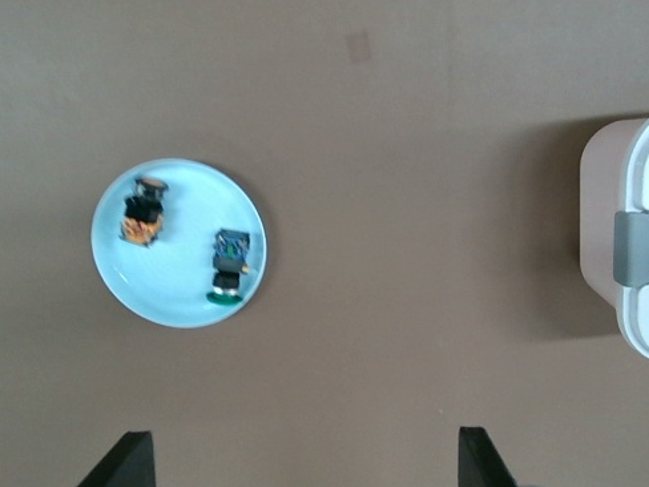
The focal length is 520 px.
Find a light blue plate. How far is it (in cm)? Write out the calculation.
Position in the image: (161, 281)
Endpoints: (121, 300), (237, 185)
Size in the image = √((237 − 121)² + (300 − 185)²) = 163 px
True size ≈ 18.0 cm
Distance = focal length × true size ÷ size in the image = 520 × 18.0 ÷ 163 = 57.4 cm
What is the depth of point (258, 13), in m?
0.51
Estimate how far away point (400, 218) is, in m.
0.57
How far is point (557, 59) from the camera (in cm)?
53.2
